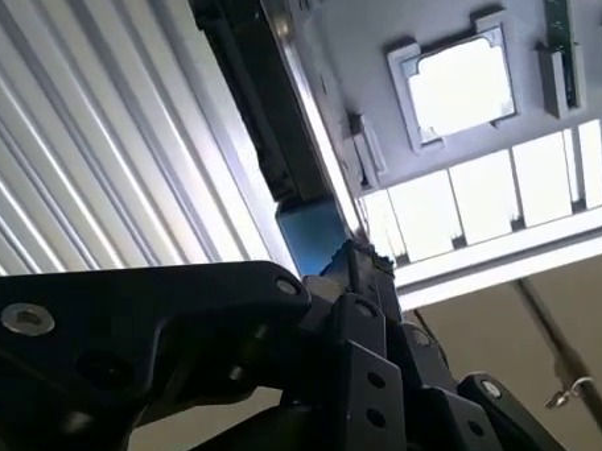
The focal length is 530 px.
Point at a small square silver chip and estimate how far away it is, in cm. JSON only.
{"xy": [461, 86], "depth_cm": 27.3}
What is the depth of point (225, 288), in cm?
10.1
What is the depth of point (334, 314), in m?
0.115
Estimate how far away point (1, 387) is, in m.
0.065
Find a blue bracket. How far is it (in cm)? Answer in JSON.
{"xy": [318, 243], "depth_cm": 17.2}
